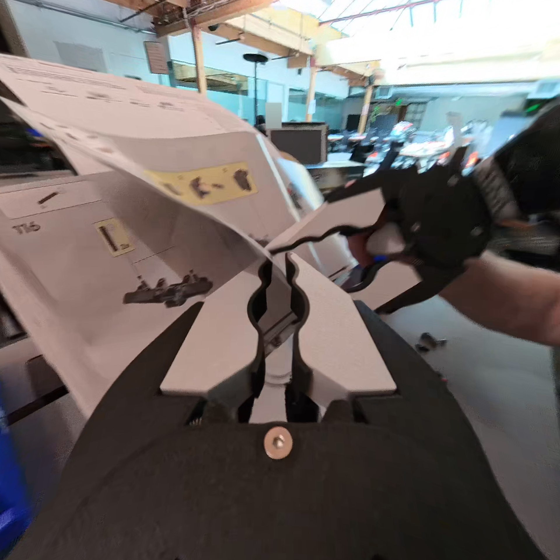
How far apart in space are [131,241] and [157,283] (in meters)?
0.038

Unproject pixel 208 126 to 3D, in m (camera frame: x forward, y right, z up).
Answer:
(0.329, -0.100, 0.215)

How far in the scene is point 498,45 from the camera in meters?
4.378

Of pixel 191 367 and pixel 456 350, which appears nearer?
pixel 191 367

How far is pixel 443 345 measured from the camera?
1.592 ft

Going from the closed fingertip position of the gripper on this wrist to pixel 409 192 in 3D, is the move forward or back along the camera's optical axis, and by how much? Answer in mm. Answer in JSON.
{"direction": "forward", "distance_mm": 19}

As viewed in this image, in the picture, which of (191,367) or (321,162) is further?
(321,162)

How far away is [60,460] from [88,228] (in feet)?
1.024

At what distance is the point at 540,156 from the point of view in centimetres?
10.1

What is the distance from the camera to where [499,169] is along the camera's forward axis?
0.431 ft

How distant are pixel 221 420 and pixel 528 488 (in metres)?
0.463

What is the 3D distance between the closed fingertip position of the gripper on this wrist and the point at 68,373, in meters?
0.164

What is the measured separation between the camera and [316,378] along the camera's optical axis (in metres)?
0.067

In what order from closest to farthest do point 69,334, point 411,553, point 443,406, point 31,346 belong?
point 411,553, point 443,406, point 69,334, point 31,346

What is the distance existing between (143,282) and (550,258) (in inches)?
93.20

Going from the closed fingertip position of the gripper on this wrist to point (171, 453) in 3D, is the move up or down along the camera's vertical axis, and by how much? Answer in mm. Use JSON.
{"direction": "down", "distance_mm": 51}

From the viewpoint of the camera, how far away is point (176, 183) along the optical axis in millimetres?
211

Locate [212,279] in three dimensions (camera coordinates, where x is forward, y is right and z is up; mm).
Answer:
(215, -62, 1)

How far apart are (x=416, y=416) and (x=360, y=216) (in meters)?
0.147

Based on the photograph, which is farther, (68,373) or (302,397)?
(302,397)

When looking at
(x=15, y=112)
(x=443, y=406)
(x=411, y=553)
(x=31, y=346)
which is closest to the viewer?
(x=411, y=553)

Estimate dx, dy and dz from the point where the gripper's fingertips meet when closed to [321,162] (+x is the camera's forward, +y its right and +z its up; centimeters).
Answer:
(82.3, 17.1, 47.1)

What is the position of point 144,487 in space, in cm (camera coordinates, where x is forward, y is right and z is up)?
(4.3, -2.5, -3.8)

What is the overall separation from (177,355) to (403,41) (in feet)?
24.746

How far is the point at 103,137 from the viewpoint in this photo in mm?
220

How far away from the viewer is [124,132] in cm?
24.1

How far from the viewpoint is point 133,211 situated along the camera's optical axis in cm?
19.0
